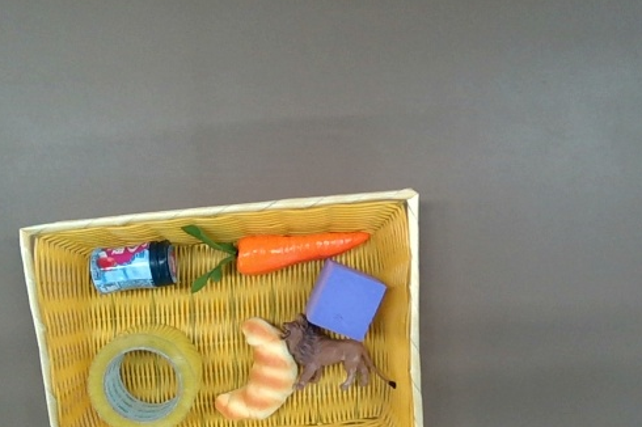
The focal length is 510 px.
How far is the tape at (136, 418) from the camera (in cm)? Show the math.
Physical span ~ 11.4 cm
Edge pixels: (88, 381), (201, 381)
Span in pixels = 201 - 88 = 113 px
Depth = focal length * physical span / span in pixels = 510 * 11.4 / 113 = 51.5 cm
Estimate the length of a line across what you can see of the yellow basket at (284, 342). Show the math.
Physical span ~ 37.9 cm
Edge pixels: (42, 366), (417, 329)
Span in pixels = sqrt((417 - 42)**2 + (366 - 329)**2) = 377 px
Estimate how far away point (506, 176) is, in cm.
55.2
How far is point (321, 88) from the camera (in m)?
0.537
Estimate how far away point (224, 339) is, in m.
0.570
